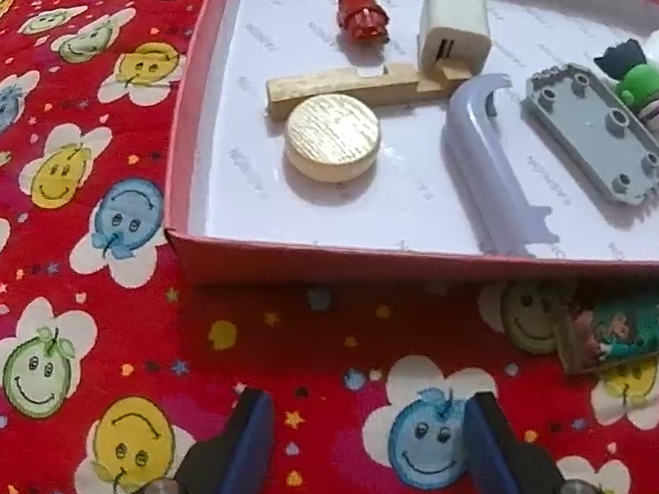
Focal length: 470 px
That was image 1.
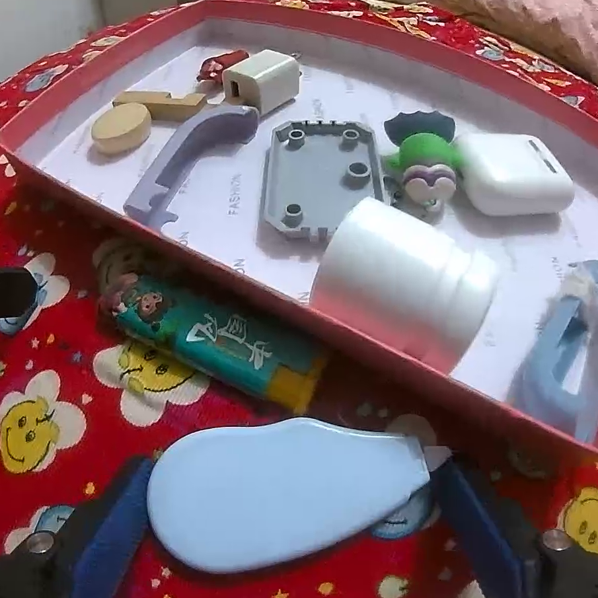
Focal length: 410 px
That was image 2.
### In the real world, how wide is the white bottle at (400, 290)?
approx. 4.2 cm

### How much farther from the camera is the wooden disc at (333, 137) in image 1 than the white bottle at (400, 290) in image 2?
4.8 cm

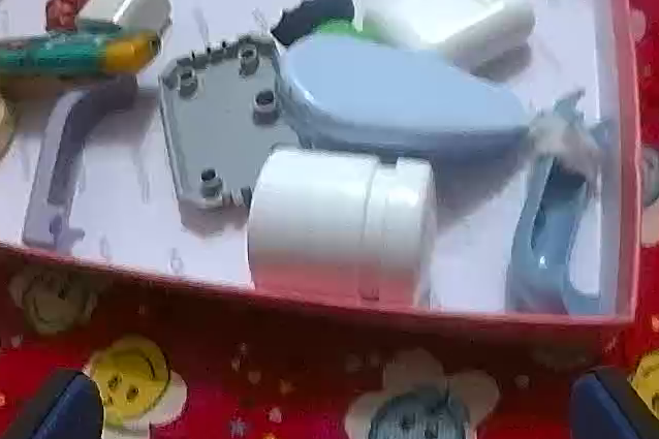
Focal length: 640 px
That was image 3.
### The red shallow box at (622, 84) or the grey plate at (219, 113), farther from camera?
the grey plate

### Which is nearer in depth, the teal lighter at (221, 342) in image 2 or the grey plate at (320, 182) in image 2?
the teal lighter

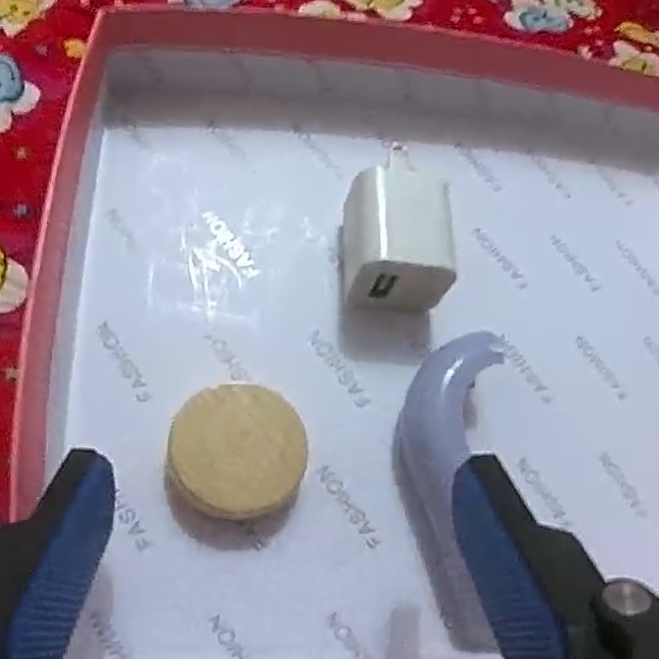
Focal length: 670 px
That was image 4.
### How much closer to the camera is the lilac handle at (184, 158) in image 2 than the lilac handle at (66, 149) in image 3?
5.4 cm

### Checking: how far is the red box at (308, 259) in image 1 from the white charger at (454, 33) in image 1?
approx. 10.6 cm

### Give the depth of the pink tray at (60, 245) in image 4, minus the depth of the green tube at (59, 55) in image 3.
-6.1 cm

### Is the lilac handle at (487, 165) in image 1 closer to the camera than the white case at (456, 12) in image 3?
yes

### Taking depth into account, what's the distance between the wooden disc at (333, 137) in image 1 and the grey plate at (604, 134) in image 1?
approx. 11.3 cm

